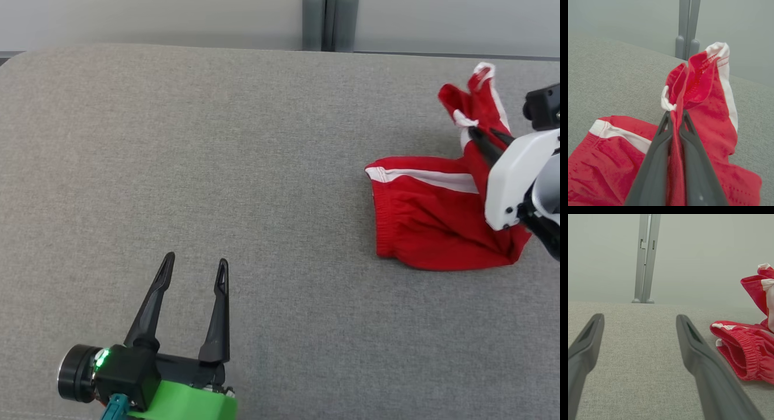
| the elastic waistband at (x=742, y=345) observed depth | 281 millimeters. |
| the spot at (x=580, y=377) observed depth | 68 millimeters. |
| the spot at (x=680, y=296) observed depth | 868 millimeters. |
